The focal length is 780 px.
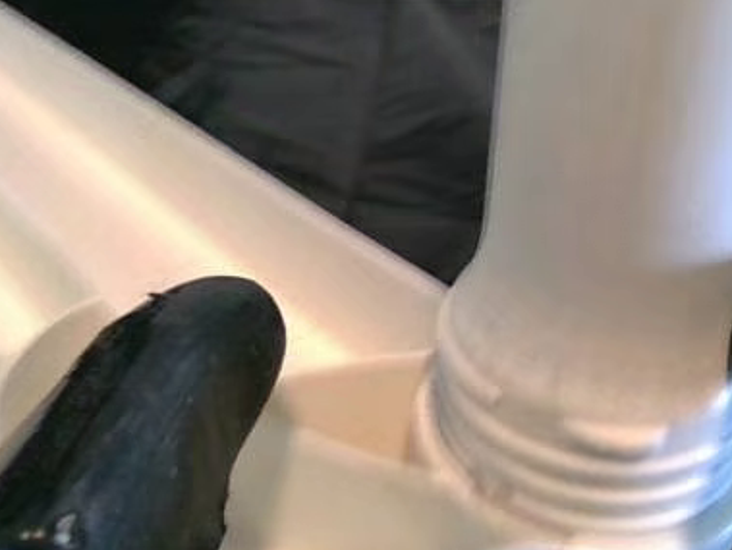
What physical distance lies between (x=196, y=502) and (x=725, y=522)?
0.070 m

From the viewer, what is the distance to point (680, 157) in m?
0.080

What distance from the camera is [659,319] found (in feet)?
0.292

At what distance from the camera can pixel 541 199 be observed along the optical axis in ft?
0.299

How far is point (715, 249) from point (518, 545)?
0.150ft

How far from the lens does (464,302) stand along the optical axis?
0.106 m

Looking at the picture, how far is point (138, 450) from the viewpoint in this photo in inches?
2.61

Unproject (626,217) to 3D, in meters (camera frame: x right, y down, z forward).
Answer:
(0.029, -0.007, 0.085)

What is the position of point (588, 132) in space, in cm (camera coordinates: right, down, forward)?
(2.4, -1.6, 8.4)

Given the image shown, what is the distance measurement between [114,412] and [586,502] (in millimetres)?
59

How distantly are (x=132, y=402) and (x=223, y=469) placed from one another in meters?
0.018

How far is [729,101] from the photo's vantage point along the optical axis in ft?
0.246

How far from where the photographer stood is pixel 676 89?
7.6 cm

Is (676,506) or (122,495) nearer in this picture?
(122,495)

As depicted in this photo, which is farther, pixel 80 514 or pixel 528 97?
pixel 528 97

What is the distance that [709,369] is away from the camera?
9.2 cm

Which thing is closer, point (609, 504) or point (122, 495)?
point (122, 495)

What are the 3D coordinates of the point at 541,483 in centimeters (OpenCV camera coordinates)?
(2.2, 2.6, 9.8)

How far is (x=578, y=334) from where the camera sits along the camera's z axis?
93 millimetres

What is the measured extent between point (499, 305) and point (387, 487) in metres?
0.034
